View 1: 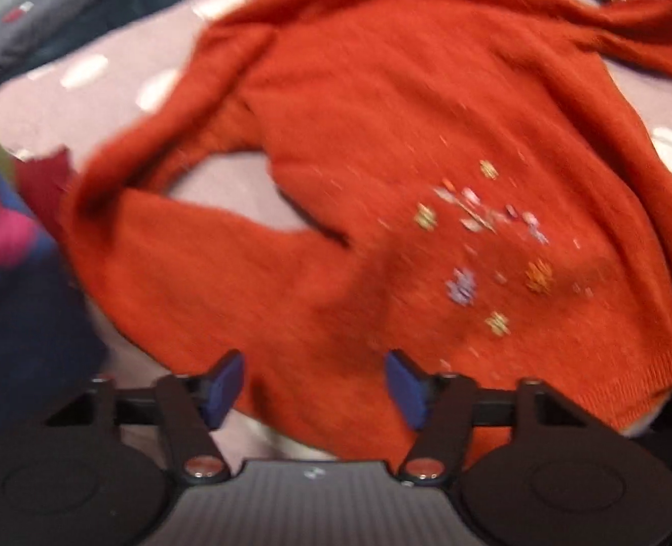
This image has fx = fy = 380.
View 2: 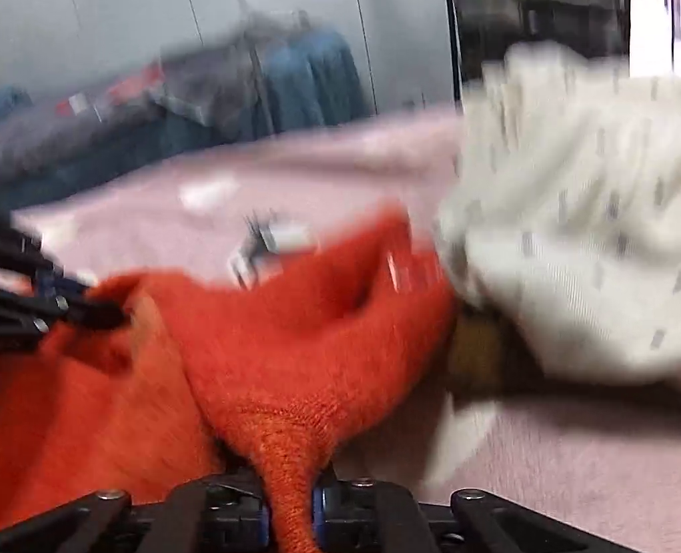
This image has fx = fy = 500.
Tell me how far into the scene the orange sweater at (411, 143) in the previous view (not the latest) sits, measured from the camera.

0.24 m.

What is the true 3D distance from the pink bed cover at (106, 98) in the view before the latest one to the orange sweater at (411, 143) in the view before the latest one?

0.33 m.

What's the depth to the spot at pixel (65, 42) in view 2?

1.73 m.

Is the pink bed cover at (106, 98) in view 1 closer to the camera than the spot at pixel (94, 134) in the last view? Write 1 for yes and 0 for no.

1

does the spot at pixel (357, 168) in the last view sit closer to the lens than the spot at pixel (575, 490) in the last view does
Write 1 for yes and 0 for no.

0

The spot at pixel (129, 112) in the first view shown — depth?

0.31 m.

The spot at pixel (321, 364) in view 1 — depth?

0.17 m.

